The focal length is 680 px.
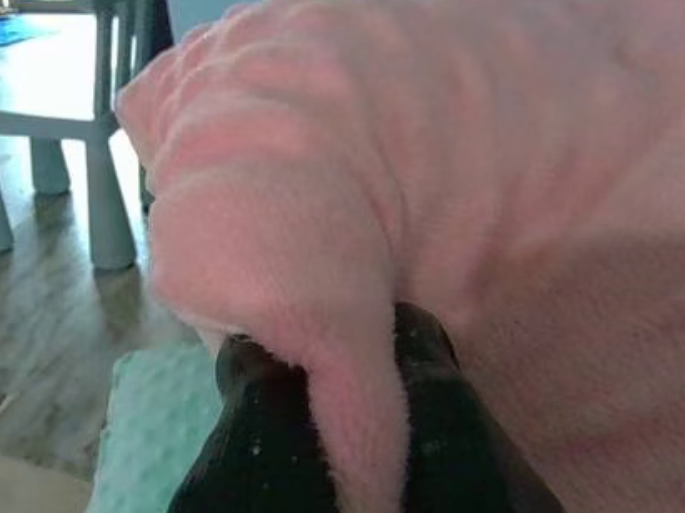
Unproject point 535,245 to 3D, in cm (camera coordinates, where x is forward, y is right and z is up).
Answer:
(10.9, 3.0, 0.1)

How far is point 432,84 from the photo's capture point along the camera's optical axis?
0.12 meters

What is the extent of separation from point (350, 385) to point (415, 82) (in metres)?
0.07

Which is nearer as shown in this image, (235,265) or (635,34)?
(235,265)

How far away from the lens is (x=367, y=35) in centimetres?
12.6

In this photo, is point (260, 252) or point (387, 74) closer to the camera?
point (260, 252)

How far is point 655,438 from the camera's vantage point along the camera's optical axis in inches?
3.49

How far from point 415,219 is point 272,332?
4.2 centimetres

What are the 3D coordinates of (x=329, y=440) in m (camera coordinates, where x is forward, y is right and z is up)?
(0.061, -0.001, -0.017)

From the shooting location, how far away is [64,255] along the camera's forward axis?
128.1 centimetres

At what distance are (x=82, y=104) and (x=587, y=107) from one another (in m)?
1.16

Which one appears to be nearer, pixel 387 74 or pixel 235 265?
pixel 235 265

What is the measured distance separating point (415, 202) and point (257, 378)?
0.156ft

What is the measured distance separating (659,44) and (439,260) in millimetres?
64

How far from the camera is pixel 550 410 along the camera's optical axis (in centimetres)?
9.6

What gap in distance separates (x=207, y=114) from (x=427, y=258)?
3.9cm

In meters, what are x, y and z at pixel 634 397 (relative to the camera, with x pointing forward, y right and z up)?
(0.094, 0.039, -0.019)

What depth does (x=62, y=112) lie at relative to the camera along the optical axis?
43.77 inches

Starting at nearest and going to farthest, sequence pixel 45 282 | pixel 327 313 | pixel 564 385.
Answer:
pixel 327 313
pixel 564 385
pixel 45 282

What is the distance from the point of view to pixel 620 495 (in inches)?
3.36

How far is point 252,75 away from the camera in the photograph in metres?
0.11

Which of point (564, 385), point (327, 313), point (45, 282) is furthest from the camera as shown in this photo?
point (45, 282)

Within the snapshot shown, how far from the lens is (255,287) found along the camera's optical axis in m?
0.07
